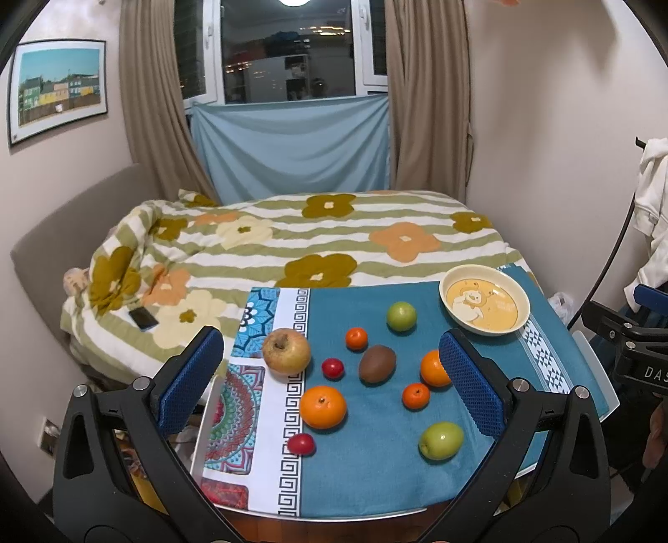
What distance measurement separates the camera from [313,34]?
1.178 metres

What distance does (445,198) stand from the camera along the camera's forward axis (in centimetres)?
140.0

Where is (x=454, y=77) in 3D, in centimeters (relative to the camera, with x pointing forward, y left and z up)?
(117.7, -75.9, 110.7)

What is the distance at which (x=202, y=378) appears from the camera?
8.5 centimetres

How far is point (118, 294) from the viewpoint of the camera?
0.725 meters

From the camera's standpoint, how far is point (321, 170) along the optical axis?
1646 mm

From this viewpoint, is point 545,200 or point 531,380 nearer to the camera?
point 531,380

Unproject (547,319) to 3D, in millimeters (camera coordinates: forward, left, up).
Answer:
(384, -450, -132)

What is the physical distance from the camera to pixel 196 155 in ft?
4.689

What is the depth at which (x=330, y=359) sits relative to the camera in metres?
0.360

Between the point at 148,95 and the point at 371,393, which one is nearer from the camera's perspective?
the point at 371,393

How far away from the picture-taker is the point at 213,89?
4.162ft

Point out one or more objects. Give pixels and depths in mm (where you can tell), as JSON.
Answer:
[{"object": "fruits", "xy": [322, 407], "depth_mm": 274}, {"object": "counter", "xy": [376, 480]}, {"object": "brown kiwi", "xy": [377, 364], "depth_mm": 338}]

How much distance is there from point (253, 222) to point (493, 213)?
1301mm

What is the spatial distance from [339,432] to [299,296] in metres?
0.289

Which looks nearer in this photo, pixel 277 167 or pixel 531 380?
pixel 531 380

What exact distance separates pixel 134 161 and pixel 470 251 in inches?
78.24

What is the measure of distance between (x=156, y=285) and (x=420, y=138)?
5.177ft
